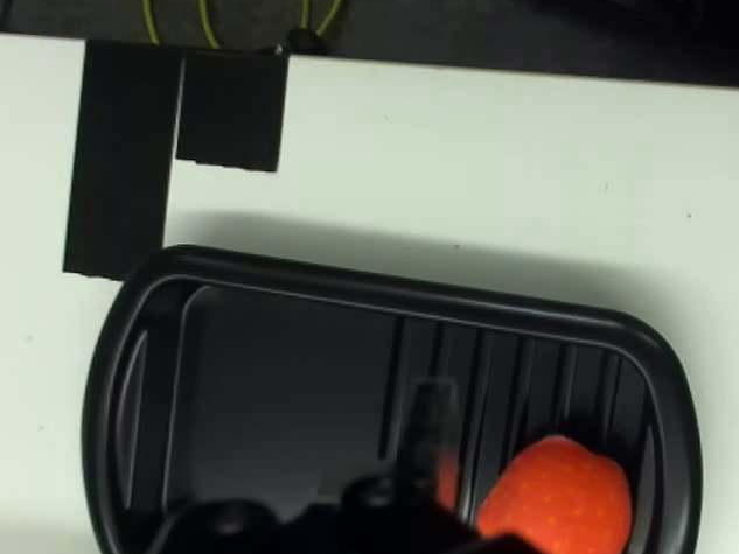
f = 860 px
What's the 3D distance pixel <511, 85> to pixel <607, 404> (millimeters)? Best guess: 135 millimeters.
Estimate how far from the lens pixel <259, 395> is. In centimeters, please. The depth is 38.9 centimeters.
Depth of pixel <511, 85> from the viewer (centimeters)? The camera is 34.6 centimeters from pixel <511, 85>.
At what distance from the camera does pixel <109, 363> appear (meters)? Close to 0.382 meters.
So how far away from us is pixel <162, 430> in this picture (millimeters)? 403 millimeters from the camera.
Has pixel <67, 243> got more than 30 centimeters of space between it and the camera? yep
